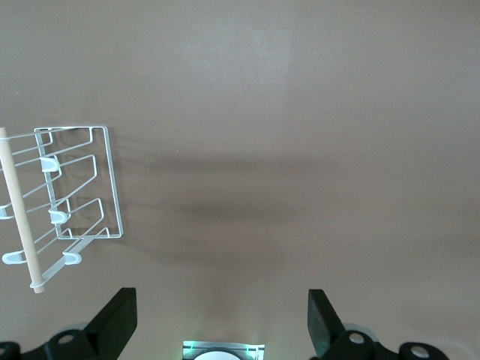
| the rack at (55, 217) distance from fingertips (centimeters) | 38 |
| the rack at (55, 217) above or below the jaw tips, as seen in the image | above |
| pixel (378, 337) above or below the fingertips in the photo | below |
